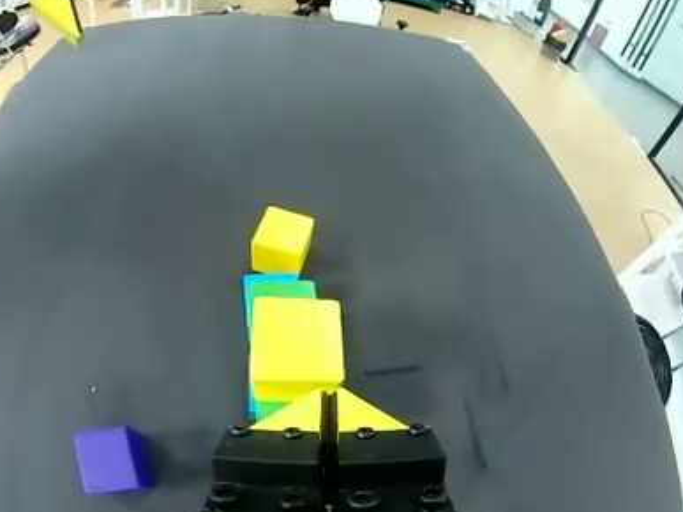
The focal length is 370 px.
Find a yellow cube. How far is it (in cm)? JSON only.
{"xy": [283, 239], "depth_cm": 21.4}
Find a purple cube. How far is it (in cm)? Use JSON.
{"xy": [113, 463], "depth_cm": 12.5}
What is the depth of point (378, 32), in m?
0.500
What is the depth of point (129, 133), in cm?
28.2
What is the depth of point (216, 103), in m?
0.324
